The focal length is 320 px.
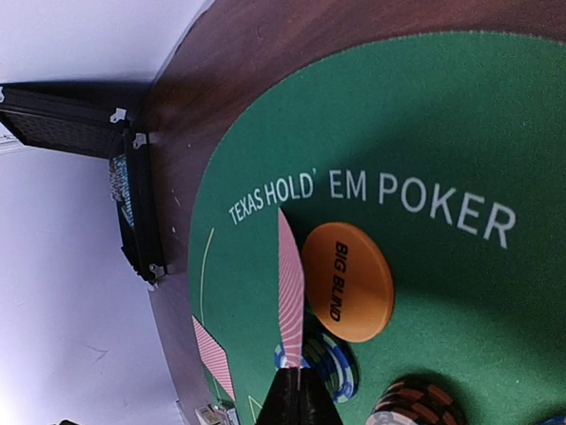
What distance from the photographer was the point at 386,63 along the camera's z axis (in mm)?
92

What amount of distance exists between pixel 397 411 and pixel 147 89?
502 millimetres

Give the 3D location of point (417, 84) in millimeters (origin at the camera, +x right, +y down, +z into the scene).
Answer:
(39, -38, 84)

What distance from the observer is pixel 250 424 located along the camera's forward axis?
260 millimetres

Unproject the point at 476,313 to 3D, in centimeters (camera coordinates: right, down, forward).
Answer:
(5.6, 2.9, 7.9)

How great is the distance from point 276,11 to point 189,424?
2.829ft

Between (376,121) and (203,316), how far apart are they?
0.267 m

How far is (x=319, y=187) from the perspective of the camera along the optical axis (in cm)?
12.9

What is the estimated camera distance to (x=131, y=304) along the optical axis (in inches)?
27.42

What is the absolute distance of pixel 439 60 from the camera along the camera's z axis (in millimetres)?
76

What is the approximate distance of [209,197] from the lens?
0.231 meters

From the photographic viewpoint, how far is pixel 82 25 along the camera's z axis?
0.234 metres

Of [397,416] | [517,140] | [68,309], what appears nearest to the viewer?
[517,140]

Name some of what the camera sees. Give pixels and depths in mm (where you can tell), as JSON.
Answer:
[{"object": "orange BIG BLIND disc", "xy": [346, 281], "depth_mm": 120}, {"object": "teal chip", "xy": [328, 360], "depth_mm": 132}, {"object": "single pink card", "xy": [290, 293]}]

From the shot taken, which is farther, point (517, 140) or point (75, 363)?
point (75, 363)

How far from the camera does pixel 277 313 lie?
175 mm

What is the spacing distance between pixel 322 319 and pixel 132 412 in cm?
85.5
